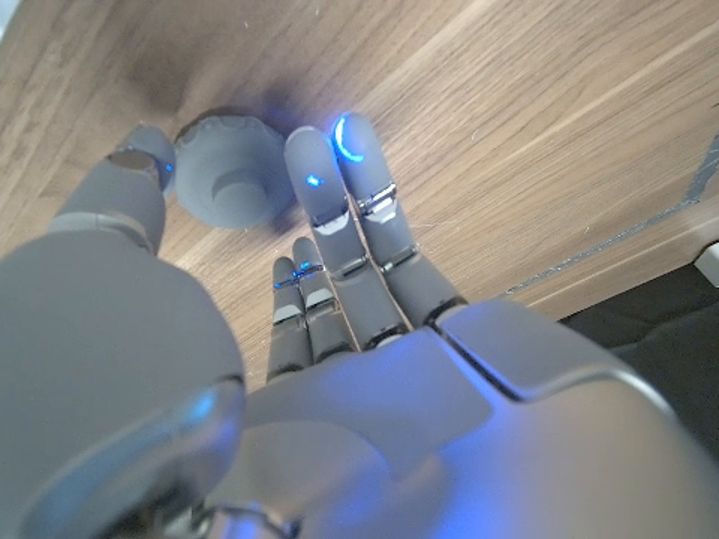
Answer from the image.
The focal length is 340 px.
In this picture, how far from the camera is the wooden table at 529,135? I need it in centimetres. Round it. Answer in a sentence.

It's about 22 centimetres away.

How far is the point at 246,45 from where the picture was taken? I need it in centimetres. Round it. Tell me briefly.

13 centimetres from the camera.

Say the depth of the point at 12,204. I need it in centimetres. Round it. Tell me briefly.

Estimated at 14 centimetres.

